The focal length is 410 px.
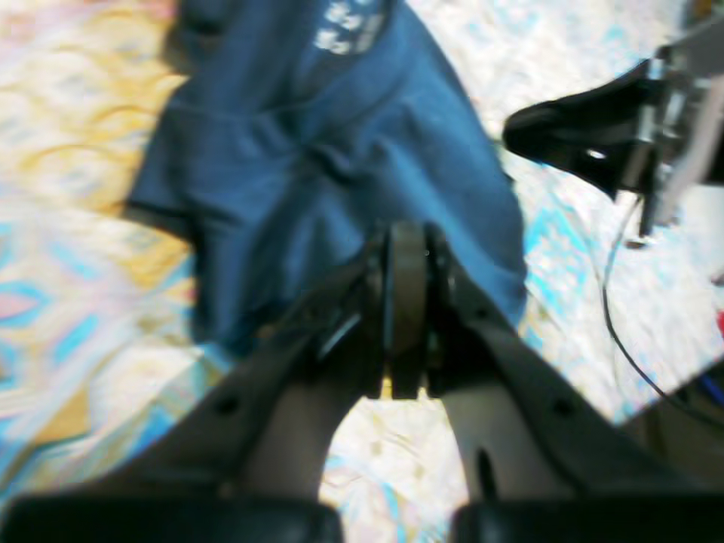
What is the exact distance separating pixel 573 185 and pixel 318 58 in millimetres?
277

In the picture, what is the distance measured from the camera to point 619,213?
1.382ft

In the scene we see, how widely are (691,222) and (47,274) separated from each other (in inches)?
27.36

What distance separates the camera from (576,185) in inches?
15.03

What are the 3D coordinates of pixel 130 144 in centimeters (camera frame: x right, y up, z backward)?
(-9.4, 5.2, -17.9)

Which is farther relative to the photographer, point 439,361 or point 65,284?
point 65,284

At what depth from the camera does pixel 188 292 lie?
180 millimetres

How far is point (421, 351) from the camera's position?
9.7 centimetres

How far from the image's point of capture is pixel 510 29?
1.181ft

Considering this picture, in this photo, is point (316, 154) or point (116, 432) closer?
point (116, 432)

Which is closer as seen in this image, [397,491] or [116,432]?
[116,432]

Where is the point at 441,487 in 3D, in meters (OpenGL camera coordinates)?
(0.046, -0.124, -0.230)

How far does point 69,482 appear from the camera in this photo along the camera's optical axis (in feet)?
0.489

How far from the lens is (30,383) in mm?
149

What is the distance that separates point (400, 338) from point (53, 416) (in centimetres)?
13.1

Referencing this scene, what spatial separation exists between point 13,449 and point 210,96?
155 millimetres

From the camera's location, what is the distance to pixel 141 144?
7.11 inches
